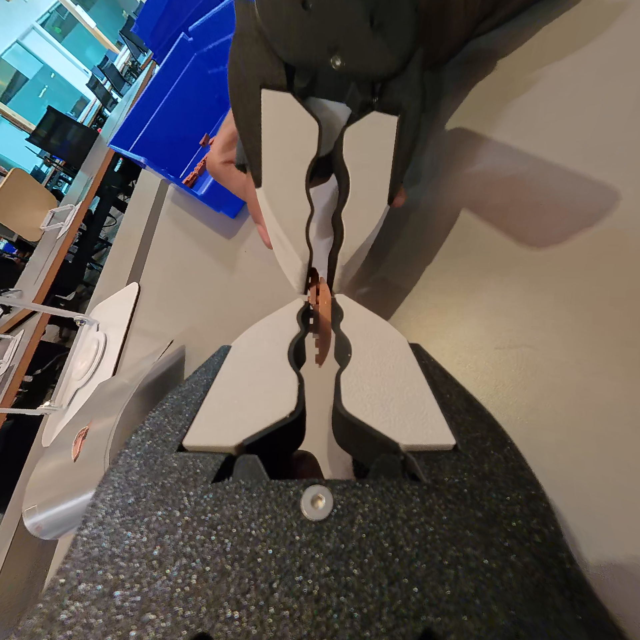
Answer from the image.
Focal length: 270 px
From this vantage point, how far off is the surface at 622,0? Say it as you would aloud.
Six inches.
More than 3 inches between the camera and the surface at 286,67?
Yes.
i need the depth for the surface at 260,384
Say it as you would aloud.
Three inches.
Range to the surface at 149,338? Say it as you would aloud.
Thirteen inches.
